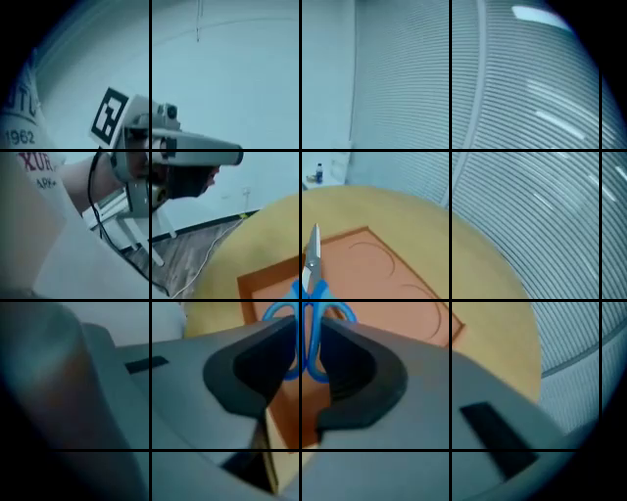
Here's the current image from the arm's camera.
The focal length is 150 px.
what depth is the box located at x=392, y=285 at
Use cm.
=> 19.8
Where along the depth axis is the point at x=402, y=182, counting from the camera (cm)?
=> 89.4
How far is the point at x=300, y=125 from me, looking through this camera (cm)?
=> 129.6
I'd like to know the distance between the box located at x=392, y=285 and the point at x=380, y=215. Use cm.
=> 33.3
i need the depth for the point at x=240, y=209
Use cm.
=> 173.4
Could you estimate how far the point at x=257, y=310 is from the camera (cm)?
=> 24.0
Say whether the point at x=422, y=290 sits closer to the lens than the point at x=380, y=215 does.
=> Yes
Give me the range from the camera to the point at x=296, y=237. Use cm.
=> 38.0
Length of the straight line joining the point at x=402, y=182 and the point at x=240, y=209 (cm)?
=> 174.8
